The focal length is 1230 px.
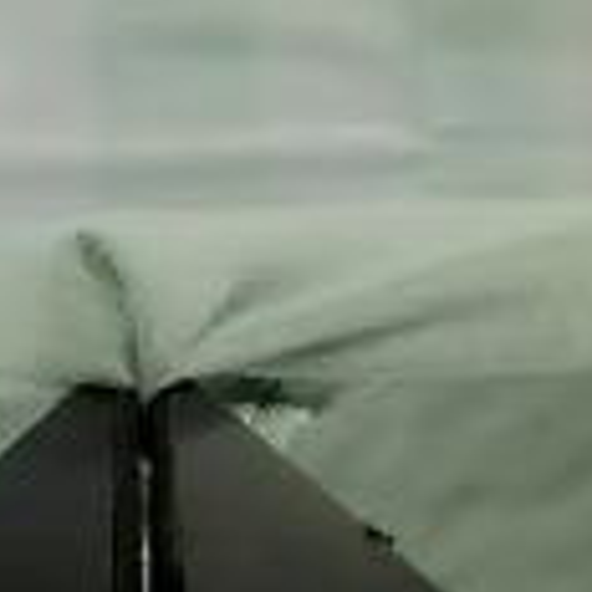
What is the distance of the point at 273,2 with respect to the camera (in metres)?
0.274

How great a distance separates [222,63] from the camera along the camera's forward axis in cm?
26.2

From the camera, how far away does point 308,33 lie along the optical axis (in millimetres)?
271

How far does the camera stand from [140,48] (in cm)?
25.4
